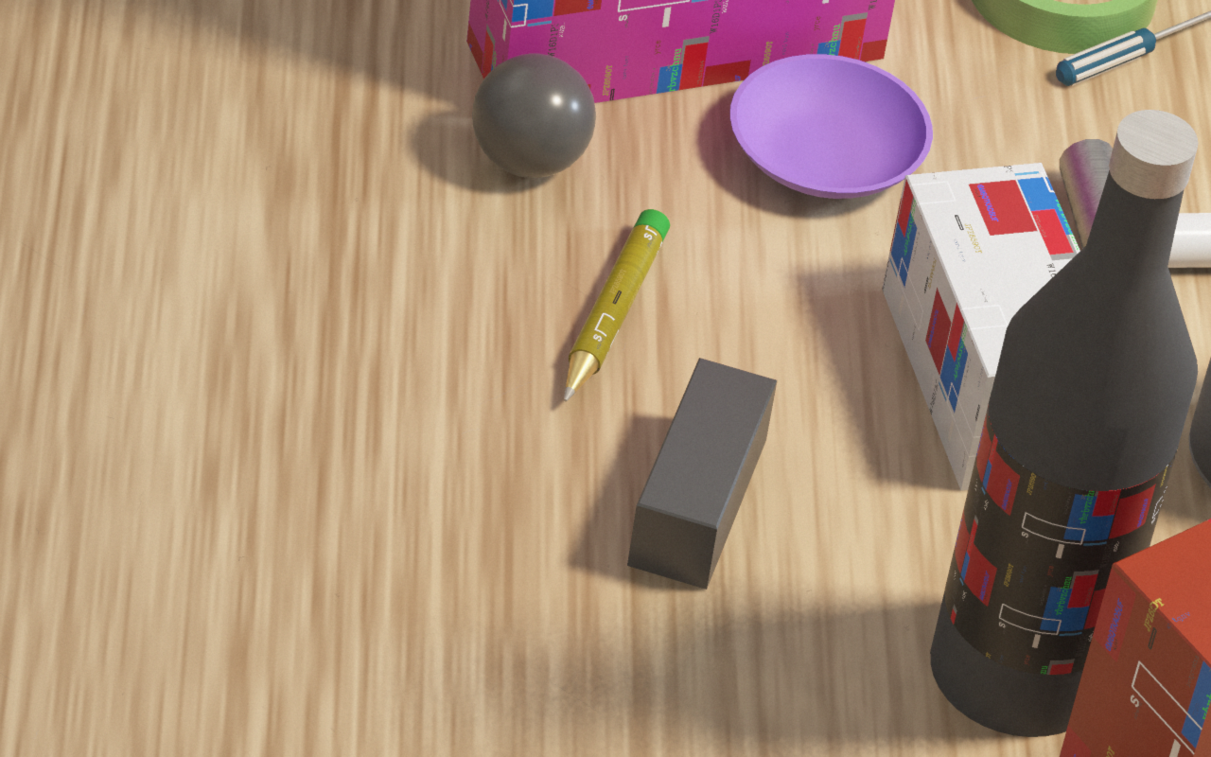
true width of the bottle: 0.07 meters
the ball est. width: 0.06 meters
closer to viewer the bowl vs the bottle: the bottle
